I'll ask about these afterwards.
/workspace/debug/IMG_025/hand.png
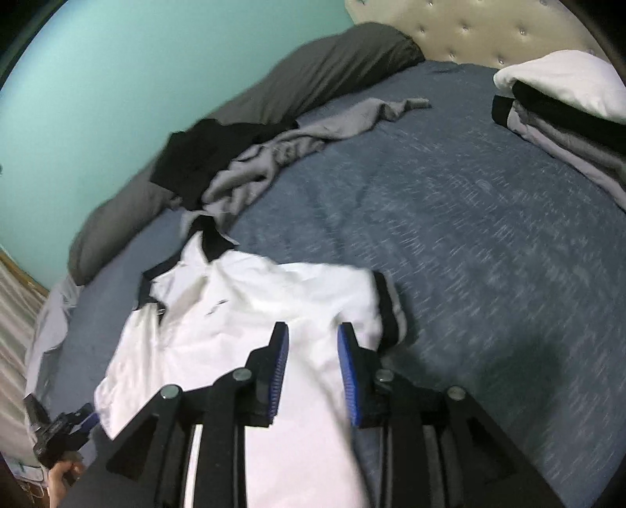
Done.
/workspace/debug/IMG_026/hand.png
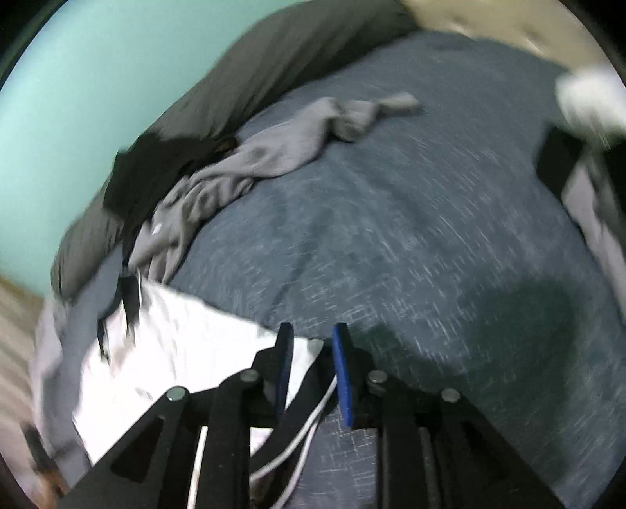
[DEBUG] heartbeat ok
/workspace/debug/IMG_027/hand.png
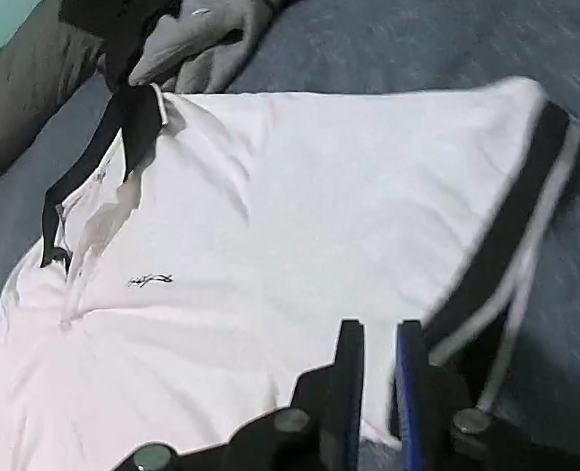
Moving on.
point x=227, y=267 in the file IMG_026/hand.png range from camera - 10 inches
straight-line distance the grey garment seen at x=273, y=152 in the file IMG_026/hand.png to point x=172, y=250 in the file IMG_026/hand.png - 8 inches
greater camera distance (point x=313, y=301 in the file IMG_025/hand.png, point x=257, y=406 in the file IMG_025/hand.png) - Point x=313, y=301 in the file IMG_025/hand.png
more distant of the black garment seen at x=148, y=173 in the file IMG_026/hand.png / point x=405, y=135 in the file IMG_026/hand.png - The black garment seen at x=148, y=173 in the file IMG_026/hand.png
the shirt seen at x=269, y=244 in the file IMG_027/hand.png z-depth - 9 inches
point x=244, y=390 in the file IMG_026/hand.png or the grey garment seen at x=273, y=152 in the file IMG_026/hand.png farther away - The grey garment seen at x=273, y=152 in the file IMG_026/hand.png
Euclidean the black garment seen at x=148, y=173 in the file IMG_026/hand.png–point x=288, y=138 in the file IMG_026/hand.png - 17 inches
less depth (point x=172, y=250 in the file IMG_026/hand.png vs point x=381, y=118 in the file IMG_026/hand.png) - Point x=381, y=118 in the file IMG_026/hand.png
